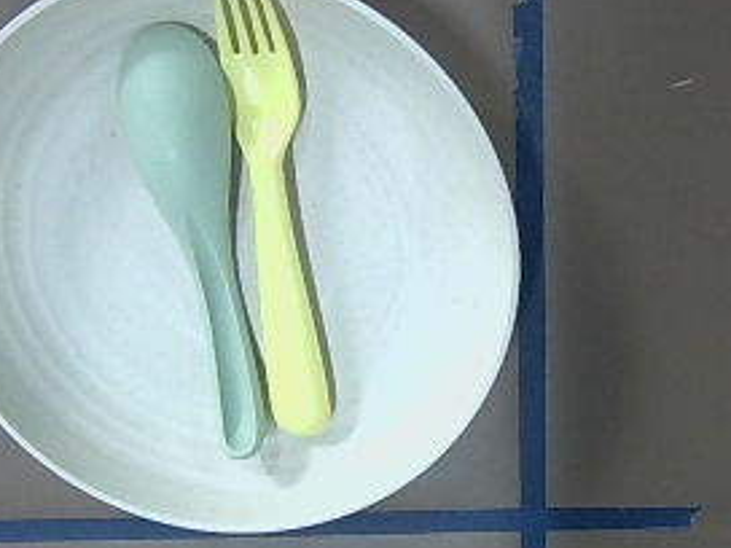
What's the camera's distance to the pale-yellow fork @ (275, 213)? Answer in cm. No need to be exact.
43 centimetres.

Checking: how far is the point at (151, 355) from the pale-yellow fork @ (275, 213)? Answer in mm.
76 millimetres.

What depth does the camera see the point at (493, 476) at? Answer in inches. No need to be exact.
18 inches.

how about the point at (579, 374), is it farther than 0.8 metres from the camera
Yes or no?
No.

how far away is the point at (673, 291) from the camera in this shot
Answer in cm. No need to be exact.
44 centimetres.

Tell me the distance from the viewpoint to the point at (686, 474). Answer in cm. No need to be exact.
46 centimetres.

